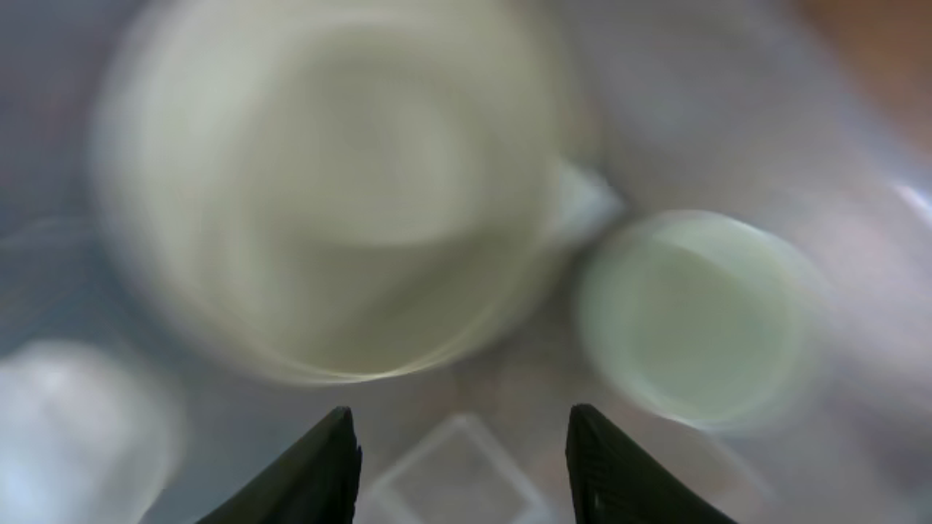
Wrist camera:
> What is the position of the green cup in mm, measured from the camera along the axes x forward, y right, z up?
(280, 138, -34)
